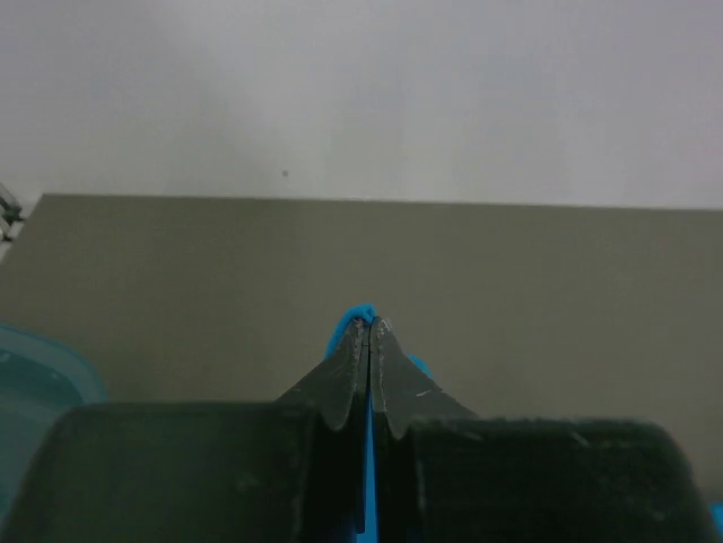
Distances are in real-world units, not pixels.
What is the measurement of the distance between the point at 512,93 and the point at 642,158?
0.578ft

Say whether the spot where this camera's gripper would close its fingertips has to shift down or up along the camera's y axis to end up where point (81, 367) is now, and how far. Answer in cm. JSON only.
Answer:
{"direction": "down", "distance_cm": 4.7}

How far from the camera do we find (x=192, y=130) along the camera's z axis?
44.7 centimetres

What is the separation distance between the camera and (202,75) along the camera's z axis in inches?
15.65

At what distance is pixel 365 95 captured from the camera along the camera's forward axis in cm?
41.3

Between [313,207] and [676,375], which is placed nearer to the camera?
[676,375]

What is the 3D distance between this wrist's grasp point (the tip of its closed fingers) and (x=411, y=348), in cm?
26.8

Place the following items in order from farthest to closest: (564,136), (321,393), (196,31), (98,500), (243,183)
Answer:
(243,183) → (564,136) → (196,31) → (321,393) → (98,500)

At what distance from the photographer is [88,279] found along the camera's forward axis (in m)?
0.449

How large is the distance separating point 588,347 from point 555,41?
0.897 ft

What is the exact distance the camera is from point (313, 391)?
85 millimetres

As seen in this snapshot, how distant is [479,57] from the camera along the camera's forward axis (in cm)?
38.1

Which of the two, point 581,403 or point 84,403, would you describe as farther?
point 581,403

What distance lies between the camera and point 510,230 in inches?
19.53

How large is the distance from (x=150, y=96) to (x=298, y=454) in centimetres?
46.8

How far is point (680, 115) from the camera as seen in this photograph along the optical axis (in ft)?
1.397

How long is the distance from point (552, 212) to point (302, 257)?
0.295 meters

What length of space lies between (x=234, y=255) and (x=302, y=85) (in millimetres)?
185

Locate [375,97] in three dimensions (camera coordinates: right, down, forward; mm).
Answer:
(8, -164, 416)

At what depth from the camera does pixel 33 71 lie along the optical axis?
1.299 ft

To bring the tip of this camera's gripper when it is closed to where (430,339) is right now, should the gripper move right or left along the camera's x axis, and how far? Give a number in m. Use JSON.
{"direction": "right", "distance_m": 0.059}

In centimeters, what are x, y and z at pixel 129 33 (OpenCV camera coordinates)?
(-20.0, -20.0, 36.6)

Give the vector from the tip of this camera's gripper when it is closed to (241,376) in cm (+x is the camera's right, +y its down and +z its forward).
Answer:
(-11.3, 7.3, 24.2)

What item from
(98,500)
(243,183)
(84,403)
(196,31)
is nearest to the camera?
(98,500)

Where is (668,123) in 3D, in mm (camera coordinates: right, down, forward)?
(299, -147, 433)

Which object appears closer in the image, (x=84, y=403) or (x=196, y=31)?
(x=84, y=403)

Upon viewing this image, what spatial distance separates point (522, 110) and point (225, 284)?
0.340 meters
